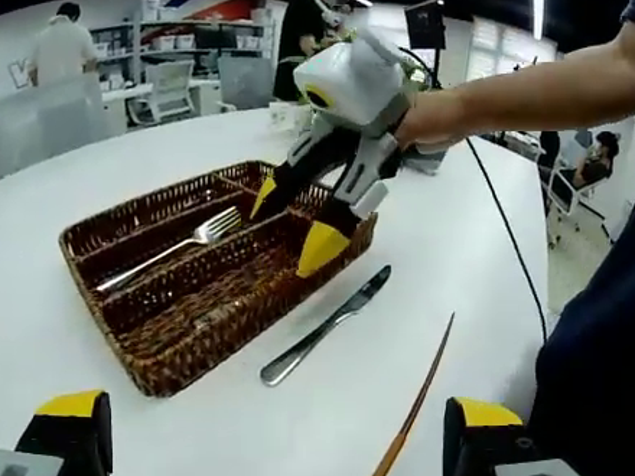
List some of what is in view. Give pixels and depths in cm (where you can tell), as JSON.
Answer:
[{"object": "thin brown stick", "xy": [387, 459], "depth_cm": 18.0}, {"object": "basket", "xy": [150, 354]}, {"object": "black cable", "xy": [510, 224]}, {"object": "loose knife", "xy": [325, 325], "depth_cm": 28.7}]

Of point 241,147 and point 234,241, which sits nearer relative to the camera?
point 234,241

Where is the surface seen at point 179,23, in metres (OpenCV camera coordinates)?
(-1.849, -3.126, 3.243)

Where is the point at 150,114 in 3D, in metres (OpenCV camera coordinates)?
(-1.525, -1.187, 2.382)

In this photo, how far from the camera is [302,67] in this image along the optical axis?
21.0cm

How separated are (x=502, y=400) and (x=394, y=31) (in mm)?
5429

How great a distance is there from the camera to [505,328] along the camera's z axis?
314 mm

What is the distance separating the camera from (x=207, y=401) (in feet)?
0.662

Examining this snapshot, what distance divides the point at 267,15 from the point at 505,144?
413.3cm

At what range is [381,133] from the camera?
226mm

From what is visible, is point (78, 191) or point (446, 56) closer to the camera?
point (78, 191)

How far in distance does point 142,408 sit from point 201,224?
24.4cm

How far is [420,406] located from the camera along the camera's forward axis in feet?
0.734

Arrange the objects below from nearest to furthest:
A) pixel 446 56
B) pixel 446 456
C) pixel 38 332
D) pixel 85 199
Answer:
1. pixel 446 456
2. pixel 38 332
3. pixel 85 199
4. pixel 446 56

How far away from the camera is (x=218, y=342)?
0.221m

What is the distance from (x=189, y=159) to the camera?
64.0cm

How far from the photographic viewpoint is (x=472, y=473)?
57 mm

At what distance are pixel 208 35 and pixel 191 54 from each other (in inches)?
15.02
